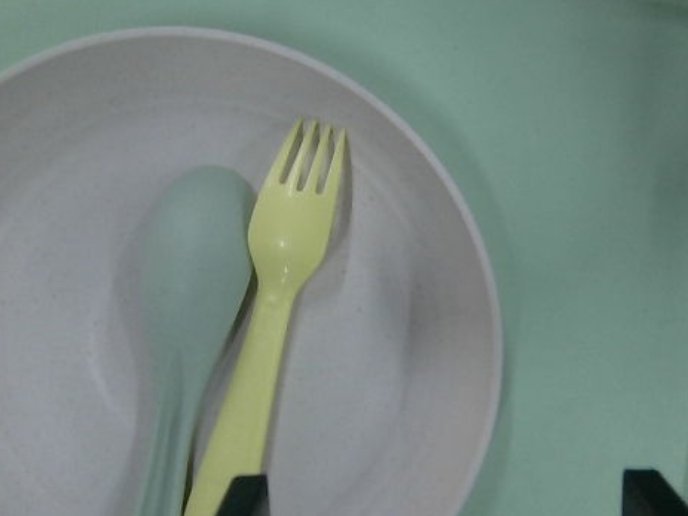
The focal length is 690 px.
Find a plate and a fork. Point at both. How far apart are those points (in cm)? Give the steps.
Plate: pixel (39, 179), depth ~ 22.4 cm
Fork: pixel (293, 213), depth ~ 22.7 cm
Difference across the image ~ 8.3 cm
Depth difference = 22.7 - 22.4 = 0.3 cm
Total distance = sqrt(difference across the image**2 + depth difference**2) = sqrt(8.3**2 + 0.3**2) = 8.3 cm
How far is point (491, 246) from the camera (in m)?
0.250
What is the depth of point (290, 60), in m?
0.210
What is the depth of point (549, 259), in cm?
25.2
